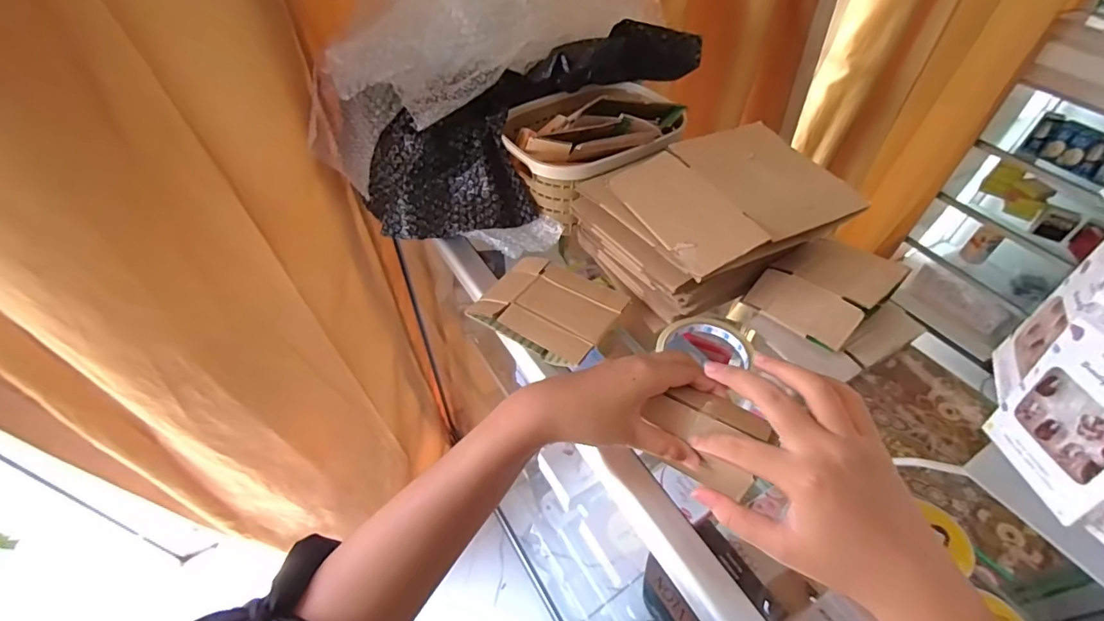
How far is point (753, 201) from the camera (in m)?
0.473
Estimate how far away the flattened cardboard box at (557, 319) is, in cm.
50.2
